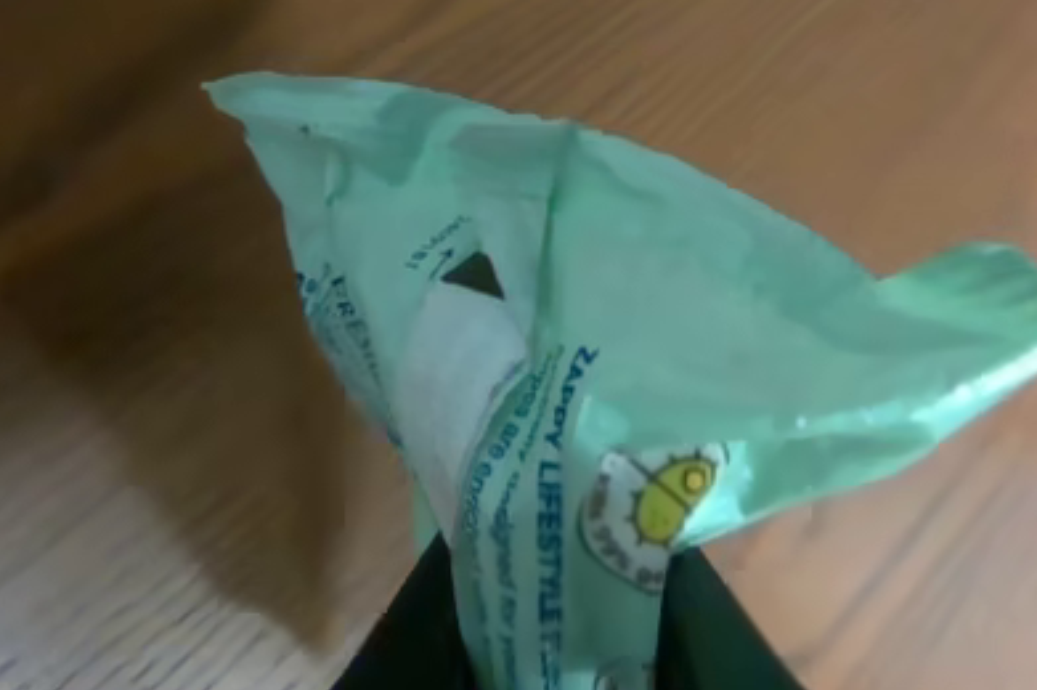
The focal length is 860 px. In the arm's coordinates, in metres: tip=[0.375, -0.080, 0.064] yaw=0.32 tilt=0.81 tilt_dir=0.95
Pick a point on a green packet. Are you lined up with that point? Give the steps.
Green packet: at (611, 417)
Where the gripper would land, going straight down: (278, 480)
Gap right in the image ≈ -0.009 m, after correcting for the viewing angle (in raw pixels, the point is right of the landing spot)
Gap up in the image ≈ 0.023 m
Image right, in the arm's axes = (cos(yaw), sin(yaw)) = (cos(0.32), sin(0.32)) = (0.949, 0.315)
Image up, in the arm's axes = (-sin(yaw), cos(yaw)) = (-0.315, 0.949)
Move = gap right × image right + gap up × image up = -0.009 × (0.949, 0.315) + 0.023 × (-0.315, 0.949) = (-0.016, 0.019) m
New position = tip + move = (0.375, -0.080) + (-0.016, 0.019) = (0.359, -0.061) m
Length of the move = √((-0.016)² + 0.019²) = 0.025 m
Lined up (within 0.02 m)? 0.025 ≥ 0.02, so no
